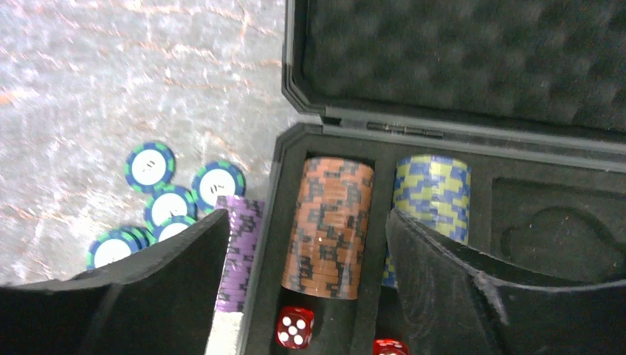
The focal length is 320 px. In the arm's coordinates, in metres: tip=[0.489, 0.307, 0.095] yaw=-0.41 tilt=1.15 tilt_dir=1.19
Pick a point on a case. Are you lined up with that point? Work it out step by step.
Case: at (481, 81)
Going straight down, the gripper lands at: (309, 217)
Offset right in the image ≈ 0.097 m
Offset up in the image ≈ 0.076 m
Image right, in the arm's axes = (cos(yaw), sin(yaw)) = (cos(-0.41), sin(-0.41)) = (0.917, -0.399)
Image up, in the arm's axes = (-sin(yaw), cos(yaw)) = (0.399, 0.917)
Move = offset right × image right + offset up × image up = 0.097 × (0.917, -0.399) + 0.076 × (0.399, 0.917) = (0.119, 0.031) m
Goal = tip + move = (0.489, 0.307) + (0.119, 0.031) = (0.608, 0.338) m
Length of the move = √(0.119² + 0.031²) = 0.123 m
Lined up (within 0.02 m)? 0.123 ≥ 0.02, so no
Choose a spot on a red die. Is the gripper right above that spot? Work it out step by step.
Red die: at (294, 328)
Going straight down, the gripper lands at: (309, 217)
Offset right in the image ≈ -0.010 m
Offset up in the image ≈ -0.055 m
Image right, in the arm's axes = (cos(yaw), sin(yaw)) = (cos(-0.41), sin(-0.41)) = (0.917, -0.399)
Image up, in the arm's axes = (-sin(yaw), cos(yaw)) = (0.399, 0.917)
Move = offset right × image right + offset up × image up = -0.010 × (0.917, -0.399) + (-0.055) × (0.399, 0.917) = (-0.031, -0.046) m
Goal = tip + move = (0.489, 0.307) + (-0.031, -0.046) = (0.458, 0.261) m
Length of the move = √((-0.031)² + (-0.046)²) = 0.055 m
Lined up (within 0.02 m)? 0.055 ≥ 0.02, so no
